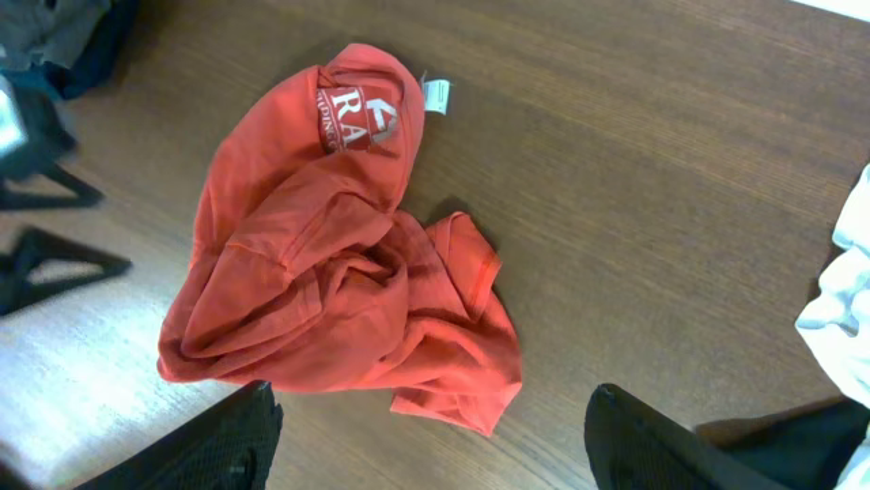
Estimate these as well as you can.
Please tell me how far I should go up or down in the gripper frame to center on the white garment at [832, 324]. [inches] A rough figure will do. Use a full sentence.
The up/down offset of the white garment at [832, 324] from the tool axis, in the gripper's own frame, is 4 in down.
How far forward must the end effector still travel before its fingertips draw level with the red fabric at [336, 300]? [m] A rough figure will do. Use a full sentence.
Along the gripper's pointing direction, the red fabric at [336, 300] lies ahead of the fingertips by 0.20 m.
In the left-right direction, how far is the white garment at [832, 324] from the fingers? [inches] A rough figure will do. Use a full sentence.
The TCP must translate sideways to align with the white garment at [832, 324], by 11 in right.
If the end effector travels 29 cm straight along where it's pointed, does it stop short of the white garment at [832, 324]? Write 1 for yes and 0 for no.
0
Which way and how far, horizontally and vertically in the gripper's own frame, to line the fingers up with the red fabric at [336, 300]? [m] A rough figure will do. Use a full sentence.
Aligning the claw with the red fabric at [336, 300] in the gripper's frame takes 0.07 m left and 0.10 m down.
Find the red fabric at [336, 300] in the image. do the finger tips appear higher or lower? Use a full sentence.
In the image, the finger tips appear lower than the red fabric at [336, 300].
